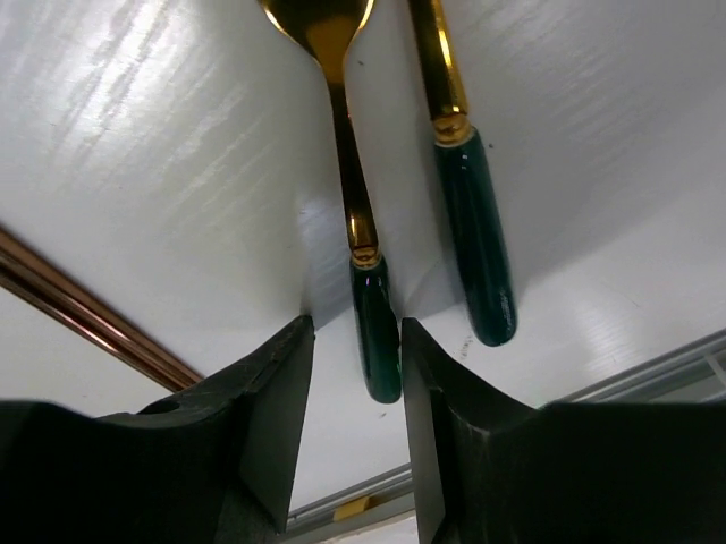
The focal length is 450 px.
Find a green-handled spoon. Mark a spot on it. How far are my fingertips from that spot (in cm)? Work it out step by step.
Where the fingertips would meet: pixel (355, 325), depth ≈ 14.9 cm
Green-handled spoon: pixel (465, 176), depth ≈ 10.0 cm
Ahead = object depth - fingertip depth = 10.0 - 14.9 = -4.9 cm
Right of the fingertips ≈ 2.7 cm
Down from the fingertips ≈ -4.0 cm
Straight-line distance = √(ahead² + right² + down²) = √((-4.9)² + 2.7² + (-4.0)²) = 6.9 cm
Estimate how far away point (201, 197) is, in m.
0.11
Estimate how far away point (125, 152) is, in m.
0.10
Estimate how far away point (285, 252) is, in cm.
12.3
